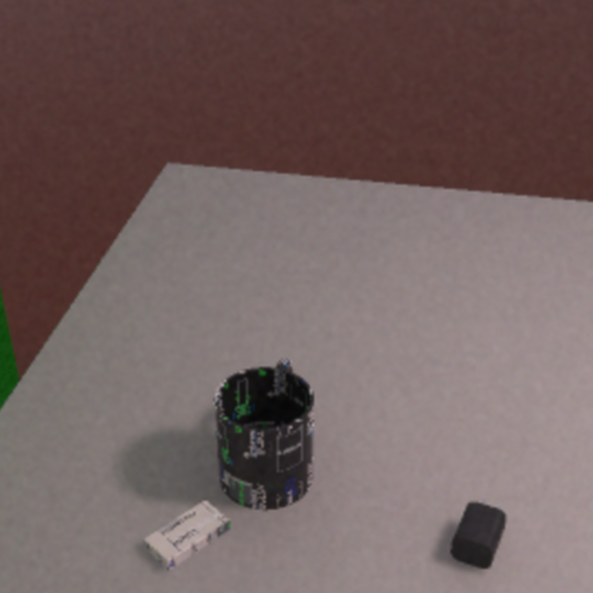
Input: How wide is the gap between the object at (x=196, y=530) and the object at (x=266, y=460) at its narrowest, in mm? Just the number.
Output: 20
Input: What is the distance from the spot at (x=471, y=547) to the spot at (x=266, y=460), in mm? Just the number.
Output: 156
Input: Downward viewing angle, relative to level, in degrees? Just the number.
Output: 34
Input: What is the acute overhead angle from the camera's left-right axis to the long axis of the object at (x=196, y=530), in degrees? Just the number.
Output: 43
